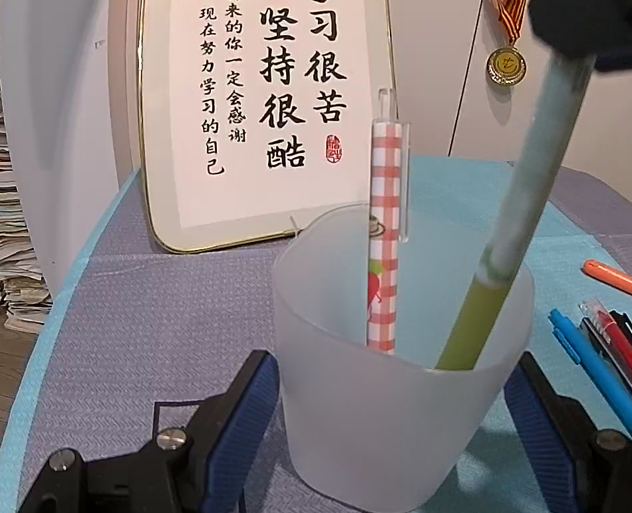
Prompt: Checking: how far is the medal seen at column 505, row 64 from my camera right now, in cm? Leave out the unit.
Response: 52.7

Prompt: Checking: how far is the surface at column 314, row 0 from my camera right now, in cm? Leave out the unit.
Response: 26.0

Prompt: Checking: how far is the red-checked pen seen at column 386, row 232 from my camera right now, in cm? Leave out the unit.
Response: 11.4

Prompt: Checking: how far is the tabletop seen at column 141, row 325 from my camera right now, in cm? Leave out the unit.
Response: 20.7

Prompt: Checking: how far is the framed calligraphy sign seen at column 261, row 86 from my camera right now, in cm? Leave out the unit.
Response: 26.0

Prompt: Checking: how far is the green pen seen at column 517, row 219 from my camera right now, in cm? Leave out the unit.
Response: 7.4

